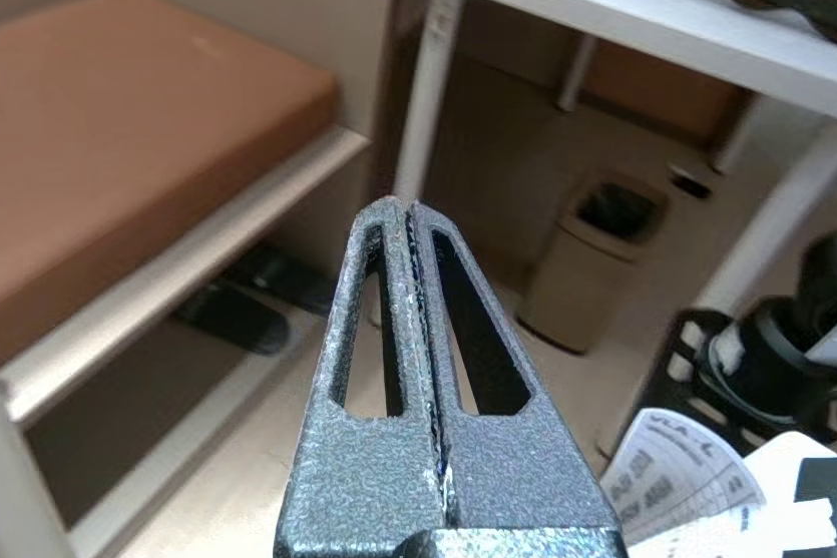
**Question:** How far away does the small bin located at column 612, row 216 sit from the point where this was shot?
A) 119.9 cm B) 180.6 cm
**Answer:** A) 119.9 cm

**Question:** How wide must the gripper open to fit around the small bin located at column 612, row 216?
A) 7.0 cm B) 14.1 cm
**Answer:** B) 14.1 cm

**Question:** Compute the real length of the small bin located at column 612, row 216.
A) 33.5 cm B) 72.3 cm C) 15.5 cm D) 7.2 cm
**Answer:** A) 33.5 cm

